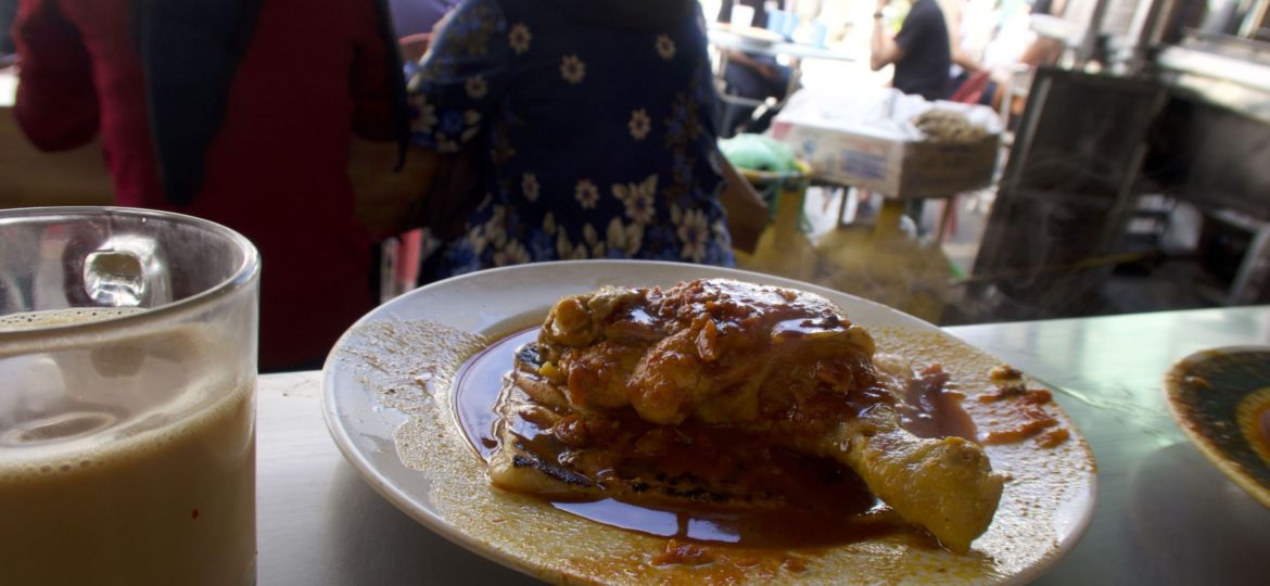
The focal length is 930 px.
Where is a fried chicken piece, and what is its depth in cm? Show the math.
Pixel: (753, 390)
Opposite edges: (544, 325), (1001, 481)
Size in pixels = √((1001 − 544)² + (481 − 325)²) = 483 px
Physical size ≈ 14.0 cm
Depth = focal length × physical size / size in pixels = 930 × 14.0 / 483 = 27.0 cm
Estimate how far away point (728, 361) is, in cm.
26.8
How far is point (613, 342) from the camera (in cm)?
27.9
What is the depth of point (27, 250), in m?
0.203
